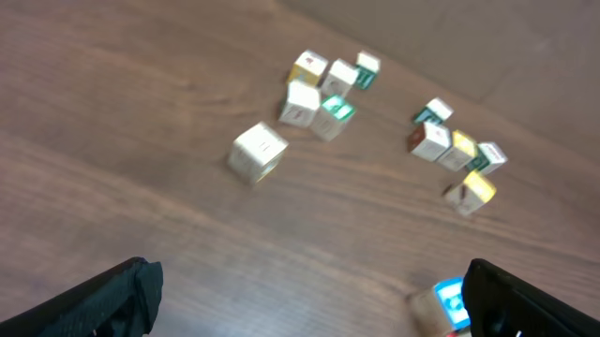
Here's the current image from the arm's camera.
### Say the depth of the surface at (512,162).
17.3 in

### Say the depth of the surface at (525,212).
14.8 in

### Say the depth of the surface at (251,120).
11.5 in

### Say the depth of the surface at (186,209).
8.4 in

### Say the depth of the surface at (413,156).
14.0 in

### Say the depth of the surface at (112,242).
7.2 in

